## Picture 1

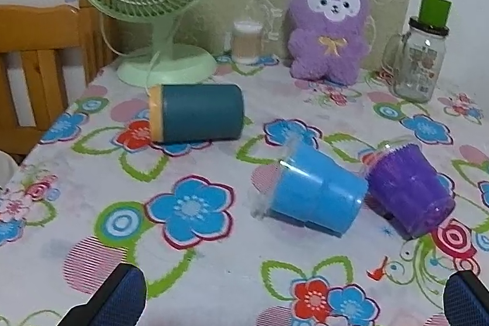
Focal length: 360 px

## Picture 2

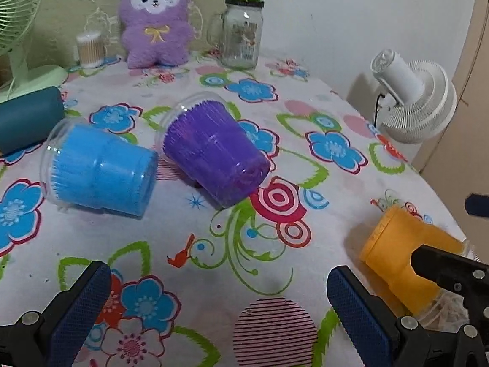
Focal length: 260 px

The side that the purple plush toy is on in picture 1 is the right.
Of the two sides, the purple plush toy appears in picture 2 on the left.
